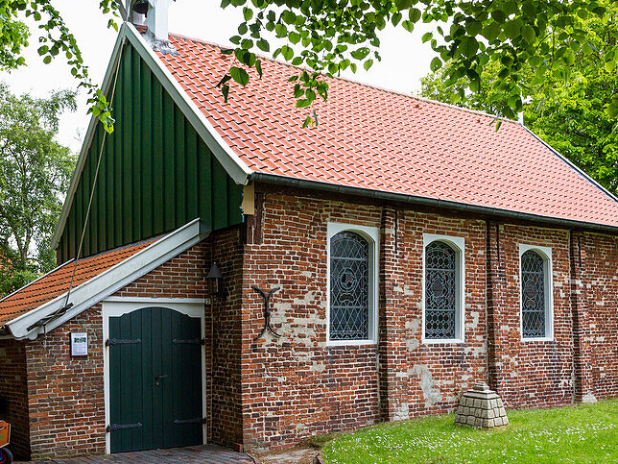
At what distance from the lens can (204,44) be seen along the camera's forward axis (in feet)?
50.0

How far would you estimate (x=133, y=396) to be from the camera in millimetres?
11445

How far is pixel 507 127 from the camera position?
68.4ft

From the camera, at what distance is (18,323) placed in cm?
1027

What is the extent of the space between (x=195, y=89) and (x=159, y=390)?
16.8 feet

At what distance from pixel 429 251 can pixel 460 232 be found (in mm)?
778

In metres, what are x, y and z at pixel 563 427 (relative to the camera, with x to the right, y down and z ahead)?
(3.95, 3.03, 11.81)

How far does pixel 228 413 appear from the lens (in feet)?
38.0

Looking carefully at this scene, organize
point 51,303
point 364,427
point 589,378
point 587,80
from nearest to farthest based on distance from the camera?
point 51,303 < point 364,427 < point 589,378 < point 587,80

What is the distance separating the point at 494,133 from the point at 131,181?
982cm

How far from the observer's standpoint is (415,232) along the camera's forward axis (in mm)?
13590

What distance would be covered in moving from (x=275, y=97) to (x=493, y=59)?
7500 millimetres

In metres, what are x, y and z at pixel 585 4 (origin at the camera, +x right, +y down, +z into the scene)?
(2.51, -2.06, 6.70)

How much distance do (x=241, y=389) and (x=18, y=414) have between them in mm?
3215

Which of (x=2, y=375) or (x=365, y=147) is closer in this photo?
(x=2, y=375)

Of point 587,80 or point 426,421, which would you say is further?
point 587,80

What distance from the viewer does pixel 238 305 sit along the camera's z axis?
11.4 meters

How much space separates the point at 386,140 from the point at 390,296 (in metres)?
3.69

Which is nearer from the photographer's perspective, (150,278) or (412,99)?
(150,278)

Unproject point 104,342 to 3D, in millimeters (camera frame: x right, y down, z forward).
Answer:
(-3063, 1644, 11185)

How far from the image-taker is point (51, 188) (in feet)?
96.8

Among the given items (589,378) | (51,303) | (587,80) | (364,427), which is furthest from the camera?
(587,80)

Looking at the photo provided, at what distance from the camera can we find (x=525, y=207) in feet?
50.3
